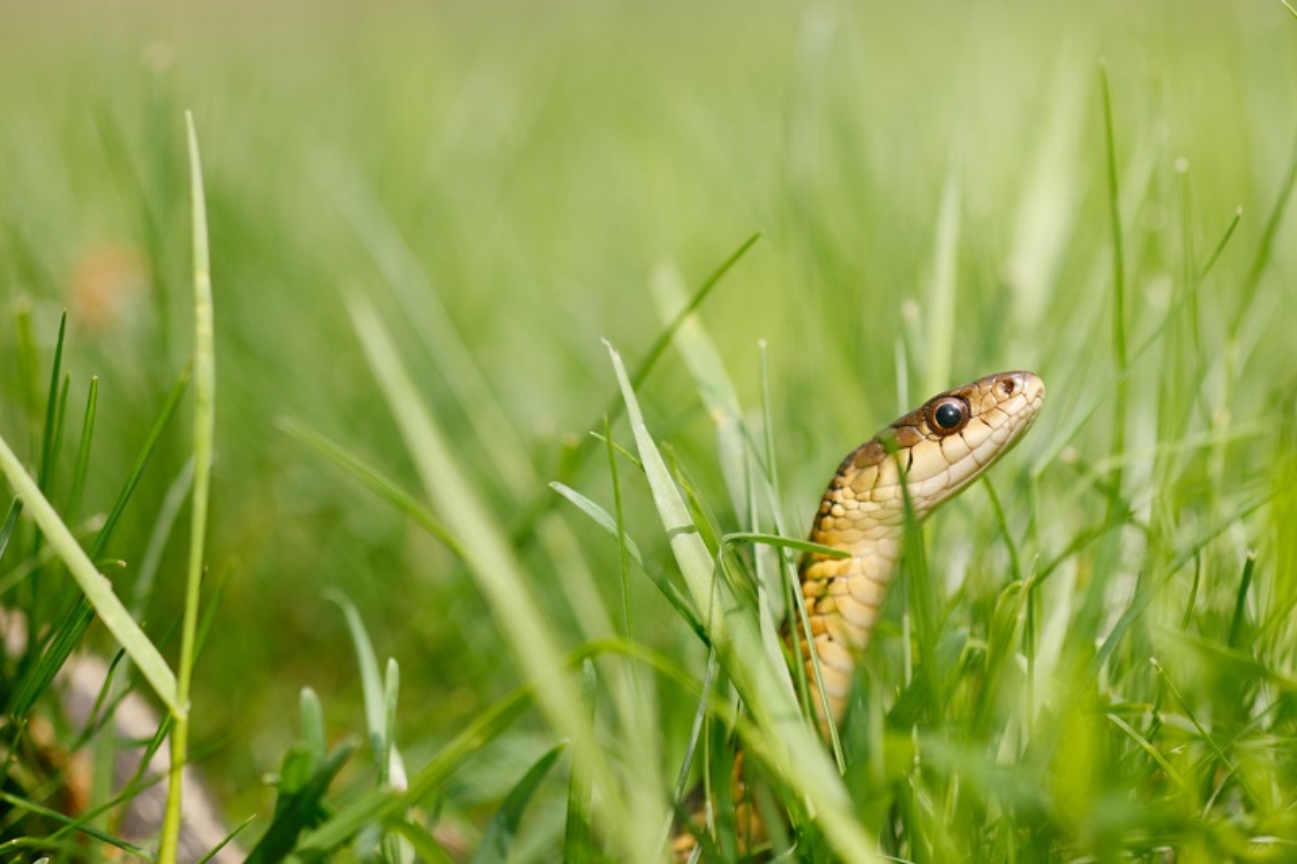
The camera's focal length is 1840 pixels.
(1) Could you tell me how far apart point (866,522) and the green grass blade located at (492,561) really are?
Options: 8.7 cm | 18.1 cm
Solution: 8.7 cm
(2) What's the range from the camera to the green grass blade located at (492,561)?
Options: 79.4 cm | 38.8 cm | 9.2 cm | 18.9 cm
Solution: 18.9 cm
(3) Say the depth of point (1038,681).
Options: 49.9 cm | 11.2 cm | 23.7 cm | 5.3 cm
Solution: 23.7 cm
(4) If I'm looking through this camera, how far away is point (933,453)?
Options: 15.0 cm | 26.3 cm | 46.1 cm | 80.6 cm
Solution: 26.3 cm
